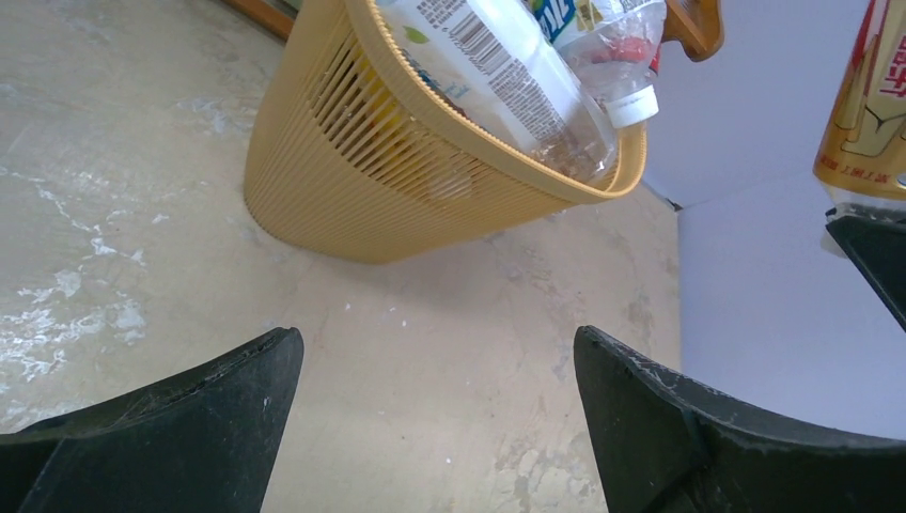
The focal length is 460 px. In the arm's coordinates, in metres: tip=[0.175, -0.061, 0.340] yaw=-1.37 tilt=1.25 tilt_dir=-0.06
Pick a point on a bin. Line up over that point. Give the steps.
Bin: at (381, 181)
Spot straight below the gripper: (212, 384)
Error right in the picture ≈ 0.045 m
Error up in the picture ≈ 0.125 m
Picture right, in the arm's axes = (cos(yaw), sin(yaw)) = (cos(-1.37), sin(-1.37)) = (0.199, -0.980)
Picture up, in the arm's axes = (-sin(yaw), cos(yaw)) = (0.980, 0.199)
Move = error right · picture right + error up · picture up = 0.045 · (0.199, -0.980) + 0.125 · (0.980, 0.199) = (0.131, -0.019) m
Target = tip + move = (0.175, -0.061) + (0.131, -0.019) = (0.306, -0.080) m
Length of the move = √(0.131² + (-0.019)²) = 0.132 m
Lined up to begin with (within 0.02 m)? 0.132 ≥ 0.02, so no
